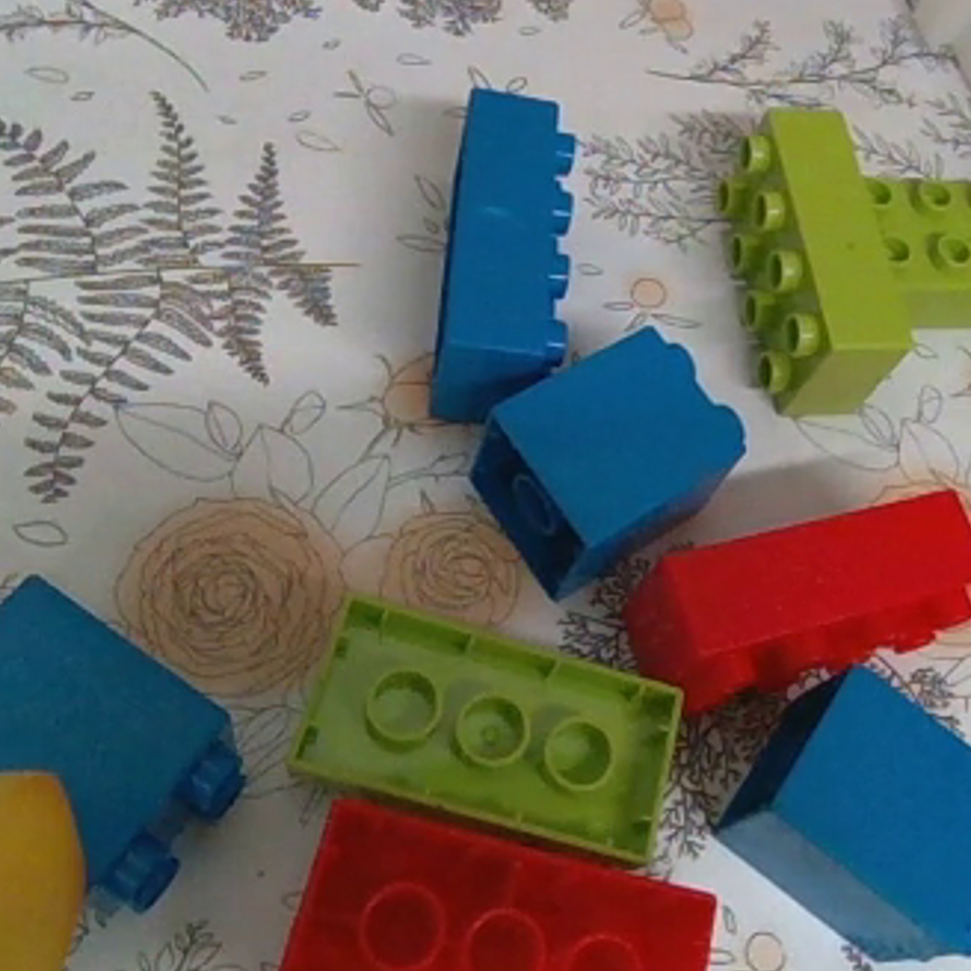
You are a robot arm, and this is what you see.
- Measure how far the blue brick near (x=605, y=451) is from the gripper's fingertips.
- 12 centimetres.
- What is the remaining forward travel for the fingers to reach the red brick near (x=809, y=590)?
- 10 centimetres.
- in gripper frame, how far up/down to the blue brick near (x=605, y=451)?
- Down 3 centimetres.
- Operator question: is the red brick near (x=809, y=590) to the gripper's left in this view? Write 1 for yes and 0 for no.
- 0
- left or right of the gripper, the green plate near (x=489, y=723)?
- Left.
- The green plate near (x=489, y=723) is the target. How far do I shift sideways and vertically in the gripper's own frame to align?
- Left 3 centimetres / down 7 centimetres.
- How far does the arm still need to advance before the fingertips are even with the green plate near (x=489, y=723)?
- 9 centimetres.
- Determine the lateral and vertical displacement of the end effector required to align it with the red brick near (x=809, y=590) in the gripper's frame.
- Right 3 centimetres / down 5 centimetres.
